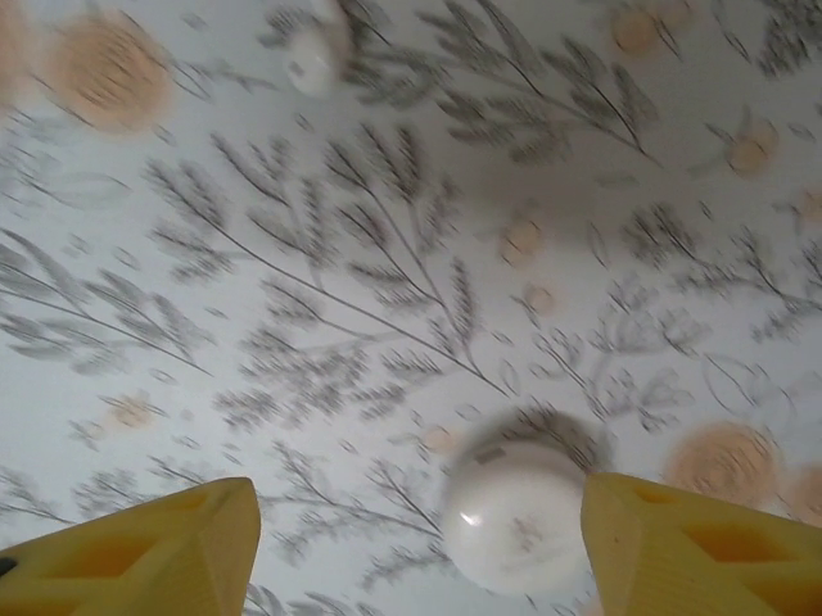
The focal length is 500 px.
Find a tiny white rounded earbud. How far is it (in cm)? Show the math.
Location: (317, 58)
Opposite edges: (297, 33), (348, 63)
Apparent size = √((348 − 297)² + (63 − 33)²) = 59 px
Real size ≈ 1.4 cm
Distance = focal length × real size / apparent size = 500 × 1.4 / 59 = 11.9 cm
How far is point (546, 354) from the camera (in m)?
0.154
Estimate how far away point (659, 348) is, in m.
0.155
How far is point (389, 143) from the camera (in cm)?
13.7
